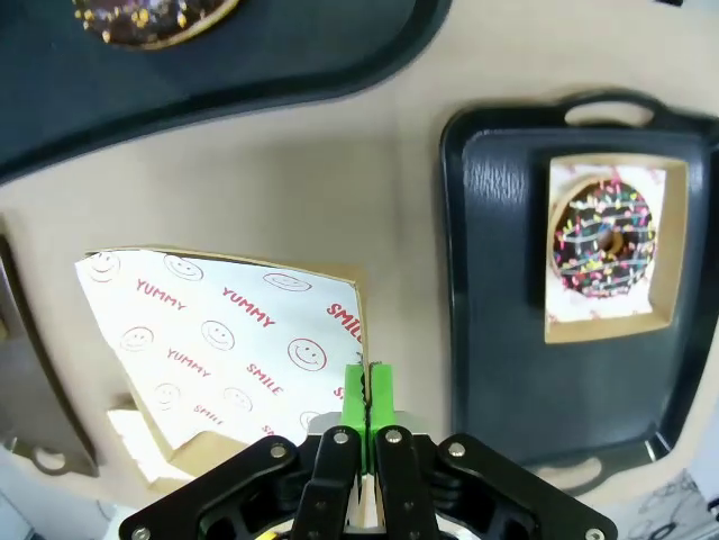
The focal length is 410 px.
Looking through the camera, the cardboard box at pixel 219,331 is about 154 millimeters away.
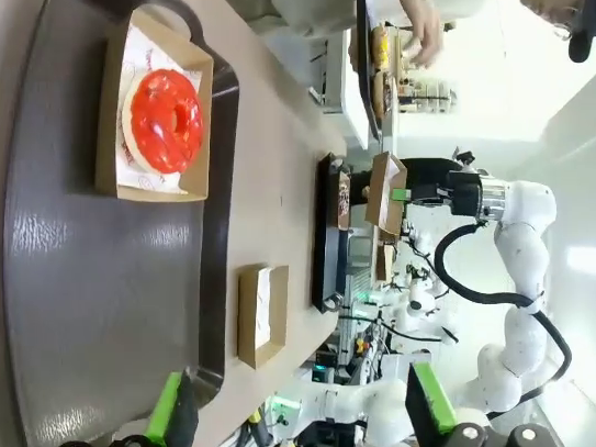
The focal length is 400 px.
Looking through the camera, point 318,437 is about 2945 millimeters away.
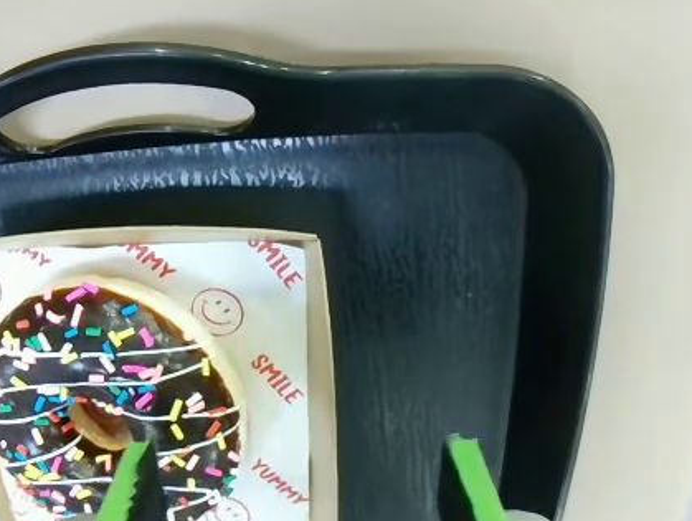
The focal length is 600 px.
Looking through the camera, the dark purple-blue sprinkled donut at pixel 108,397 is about 165 millimeters away.
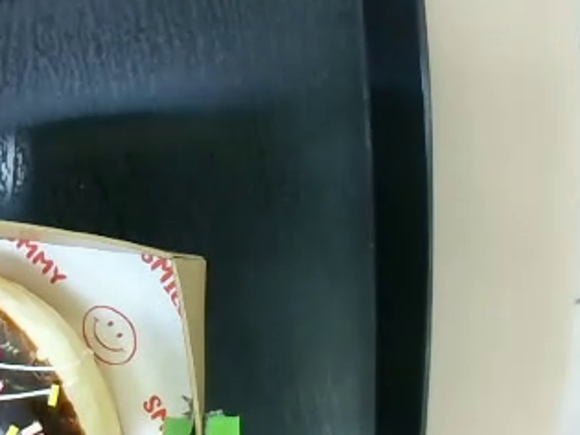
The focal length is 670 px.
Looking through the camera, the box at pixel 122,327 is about 154 millimeters away.
